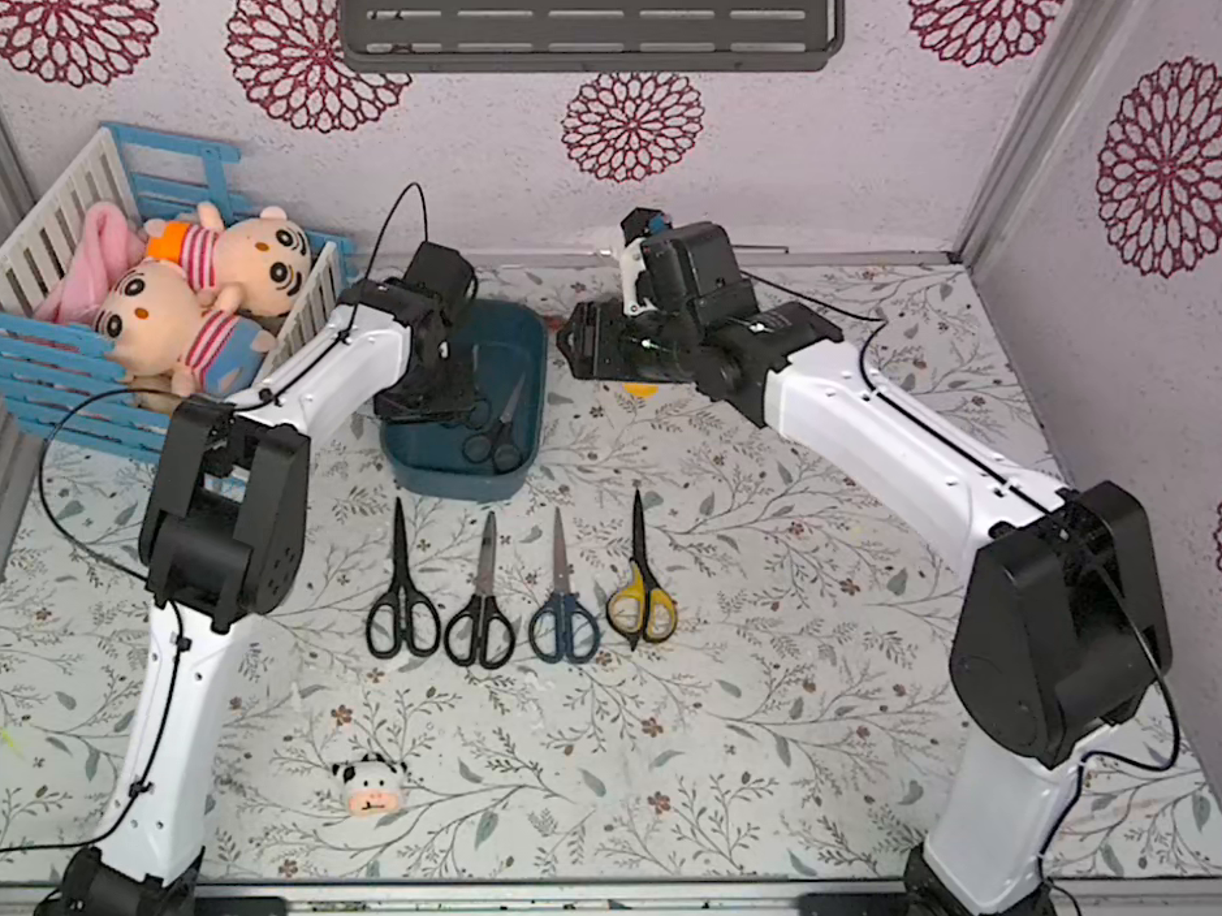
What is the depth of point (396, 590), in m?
0.952
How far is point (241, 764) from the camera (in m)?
0.850
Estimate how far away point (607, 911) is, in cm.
78.4
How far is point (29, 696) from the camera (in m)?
0.887
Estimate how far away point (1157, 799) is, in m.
0.828
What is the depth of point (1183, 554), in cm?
91.4
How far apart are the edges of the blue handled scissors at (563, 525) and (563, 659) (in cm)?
13.6
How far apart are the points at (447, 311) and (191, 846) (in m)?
0.468
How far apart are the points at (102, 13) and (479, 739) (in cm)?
82.2
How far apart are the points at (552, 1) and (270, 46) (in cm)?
32.2
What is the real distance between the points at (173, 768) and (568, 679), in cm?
38.8
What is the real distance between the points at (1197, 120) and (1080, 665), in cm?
67.4
